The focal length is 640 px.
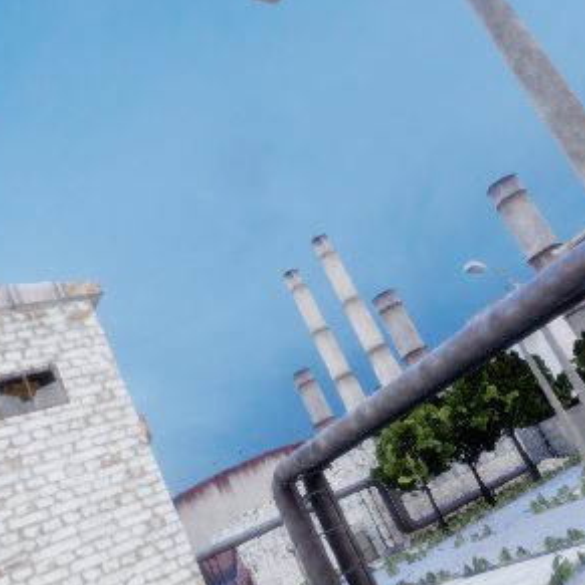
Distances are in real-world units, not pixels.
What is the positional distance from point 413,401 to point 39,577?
8326 millimetres

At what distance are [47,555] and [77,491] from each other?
1483 millimetres

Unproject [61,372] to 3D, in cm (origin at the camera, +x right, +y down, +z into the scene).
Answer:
(-547, 200, 1507)

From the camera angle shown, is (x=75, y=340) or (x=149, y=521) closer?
(x=149, y=521)

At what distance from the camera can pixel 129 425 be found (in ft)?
49.7

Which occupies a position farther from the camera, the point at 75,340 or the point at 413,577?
the point at 413,577

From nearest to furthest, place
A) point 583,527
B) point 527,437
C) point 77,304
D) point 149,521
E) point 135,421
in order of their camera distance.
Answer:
point 149,521, point 135,421, point 77,304, point 583,527, point 527,437

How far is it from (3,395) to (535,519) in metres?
21.4

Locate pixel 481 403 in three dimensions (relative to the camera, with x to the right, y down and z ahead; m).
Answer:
(12.32, 7.49, 41.39)

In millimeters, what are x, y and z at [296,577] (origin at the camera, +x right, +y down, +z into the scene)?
(326, 24753, 52670)

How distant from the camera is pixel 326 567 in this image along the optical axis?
617 inches

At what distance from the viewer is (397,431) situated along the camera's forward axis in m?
40.0

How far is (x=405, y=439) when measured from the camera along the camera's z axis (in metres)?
40.0

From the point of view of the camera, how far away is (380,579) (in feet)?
102

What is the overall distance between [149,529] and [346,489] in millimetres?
29117

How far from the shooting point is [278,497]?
641 inches

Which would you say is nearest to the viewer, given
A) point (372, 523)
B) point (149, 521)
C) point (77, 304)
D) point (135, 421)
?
point (149, 521)

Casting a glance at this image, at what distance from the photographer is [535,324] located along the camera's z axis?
36.9 feet

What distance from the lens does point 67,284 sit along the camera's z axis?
635 inches

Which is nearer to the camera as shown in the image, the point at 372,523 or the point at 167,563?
the point at 167,563

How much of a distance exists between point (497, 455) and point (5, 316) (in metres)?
51.2

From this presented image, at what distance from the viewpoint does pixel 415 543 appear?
39594 mm

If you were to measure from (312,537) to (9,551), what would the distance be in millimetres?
7241
